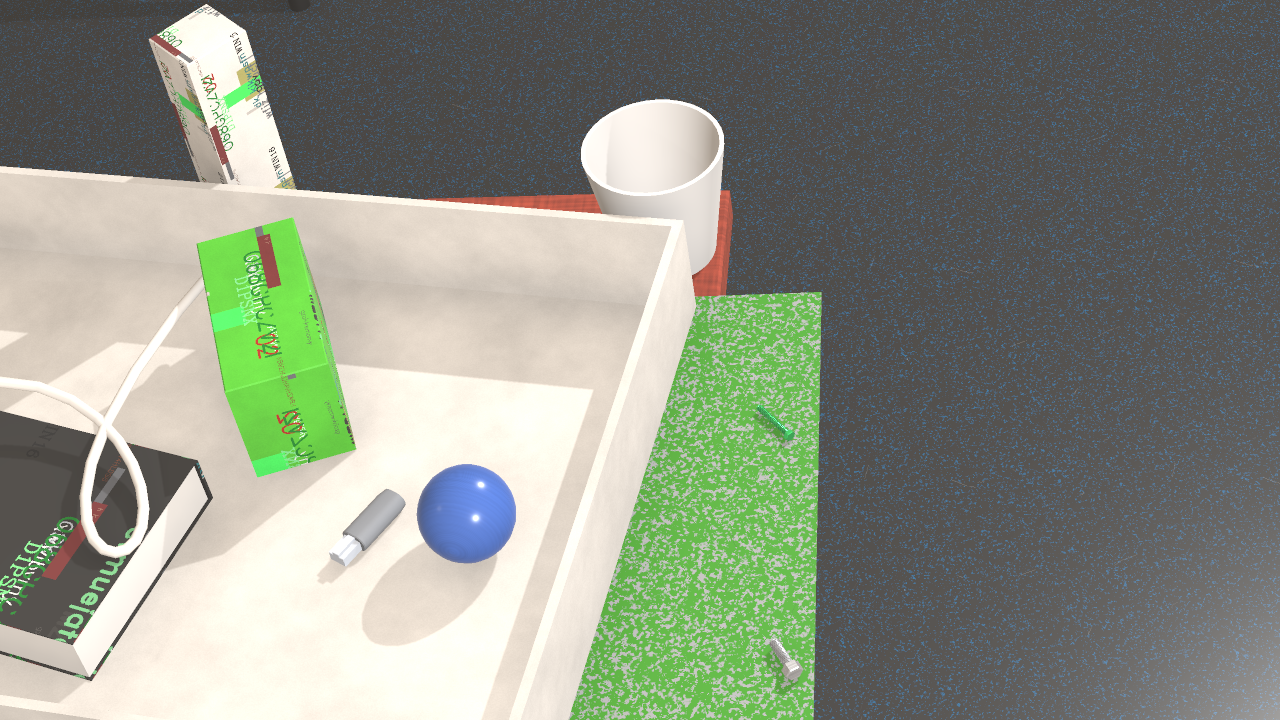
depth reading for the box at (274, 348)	130 centimeters
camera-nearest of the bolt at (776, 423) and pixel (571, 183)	the bolt at (776, 423)
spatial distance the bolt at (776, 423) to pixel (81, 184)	49 centimeters
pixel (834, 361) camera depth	233 centimeters
